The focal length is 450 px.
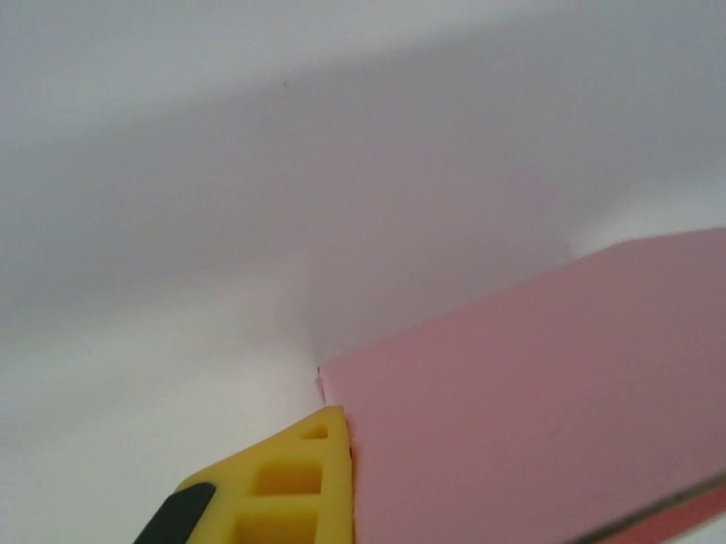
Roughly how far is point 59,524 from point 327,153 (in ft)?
0.665

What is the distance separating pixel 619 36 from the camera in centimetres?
27.2

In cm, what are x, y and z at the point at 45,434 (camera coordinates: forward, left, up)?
(18.7, 13.3, -6.9)

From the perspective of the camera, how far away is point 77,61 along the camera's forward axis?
21.6 centimetres

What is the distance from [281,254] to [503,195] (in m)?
0.123

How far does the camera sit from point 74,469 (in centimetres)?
18.7

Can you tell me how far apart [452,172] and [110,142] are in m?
0.172

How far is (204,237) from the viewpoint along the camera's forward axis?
0.695 ft

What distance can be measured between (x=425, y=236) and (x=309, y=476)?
0.563ft

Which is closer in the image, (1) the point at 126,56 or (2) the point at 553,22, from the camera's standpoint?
(1) the point at 126,56

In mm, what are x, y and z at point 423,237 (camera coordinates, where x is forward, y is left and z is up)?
(229, -33, 18)

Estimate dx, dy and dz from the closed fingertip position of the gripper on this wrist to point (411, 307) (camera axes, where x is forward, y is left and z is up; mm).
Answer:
(129, -24, 17)

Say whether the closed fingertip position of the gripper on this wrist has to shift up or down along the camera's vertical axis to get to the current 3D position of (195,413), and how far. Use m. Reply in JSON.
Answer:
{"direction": "down", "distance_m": 0.029}

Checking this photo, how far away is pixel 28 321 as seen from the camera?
19.4 centimetres

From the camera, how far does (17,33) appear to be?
21.4 cm

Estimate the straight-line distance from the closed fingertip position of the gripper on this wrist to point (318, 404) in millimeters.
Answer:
119

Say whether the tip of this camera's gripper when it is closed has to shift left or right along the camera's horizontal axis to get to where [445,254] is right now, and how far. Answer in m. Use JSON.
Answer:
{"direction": "right", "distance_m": 0.042}

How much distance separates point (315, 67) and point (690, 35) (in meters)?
0.241

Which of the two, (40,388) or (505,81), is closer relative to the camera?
(40,388)

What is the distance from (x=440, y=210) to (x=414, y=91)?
0.225 feet

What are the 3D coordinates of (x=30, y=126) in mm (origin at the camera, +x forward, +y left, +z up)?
(208, 155, 69)

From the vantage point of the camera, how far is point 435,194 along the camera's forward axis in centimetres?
23.4

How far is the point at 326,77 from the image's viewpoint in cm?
23.6

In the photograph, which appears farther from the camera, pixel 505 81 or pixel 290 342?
pixel 505 81

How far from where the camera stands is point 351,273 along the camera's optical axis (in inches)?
8.66
